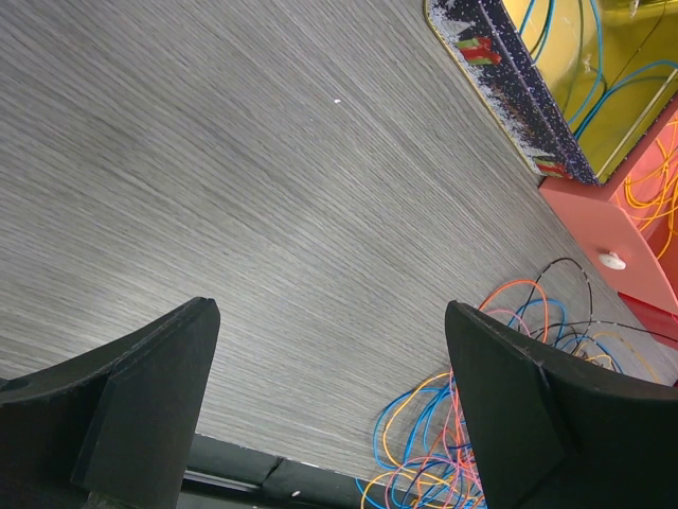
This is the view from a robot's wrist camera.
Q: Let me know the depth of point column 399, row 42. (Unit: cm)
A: 24.0 cm.
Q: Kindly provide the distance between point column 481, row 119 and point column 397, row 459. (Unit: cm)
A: 28.8 cm.
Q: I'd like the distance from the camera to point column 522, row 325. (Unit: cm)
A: 37.9 cm.
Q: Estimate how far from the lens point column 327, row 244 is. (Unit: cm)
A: 26.2 cm.
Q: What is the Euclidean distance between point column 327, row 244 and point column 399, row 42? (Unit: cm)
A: 12.6 cm.
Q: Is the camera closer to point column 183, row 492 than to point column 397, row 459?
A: Yes.
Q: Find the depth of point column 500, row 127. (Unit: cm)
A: 29.6 cm.
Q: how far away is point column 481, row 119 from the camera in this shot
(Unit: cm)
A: 28.5 cm.
